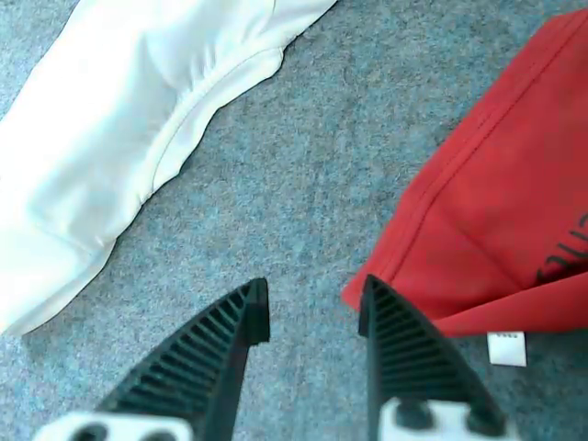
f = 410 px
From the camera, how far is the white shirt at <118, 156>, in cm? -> ~27.0 cm
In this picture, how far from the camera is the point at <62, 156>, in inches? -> ~9.9 in
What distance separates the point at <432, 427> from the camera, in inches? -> ~2.9 in
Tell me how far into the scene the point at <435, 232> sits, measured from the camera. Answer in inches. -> ~8.7 in
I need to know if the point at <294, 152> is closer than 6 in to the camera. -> no
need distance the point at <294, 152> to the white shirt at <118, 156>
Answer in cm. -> ~11.4 cm
